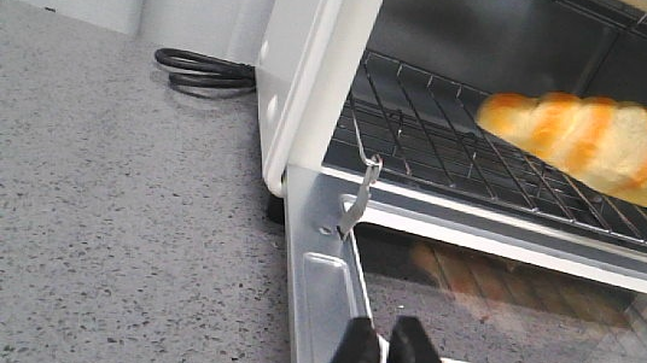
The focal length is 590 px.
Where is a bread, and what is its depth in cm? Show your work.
Position in the image: (610, 144)
Opposite edges: (587, 185), (613, 101)
Apparent size = √((613 − 587)² + (185 − 101)²) = 88 px
True size ≈ 5.1 cm
Distance from the camera = focal length × true size ÷ apparent size = 590 × 5.1 ÷ 88 = 34.2 cm
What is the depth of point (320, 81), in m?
0.282
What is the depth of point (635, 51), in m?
0.545
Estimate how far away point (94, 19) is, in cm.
52.4
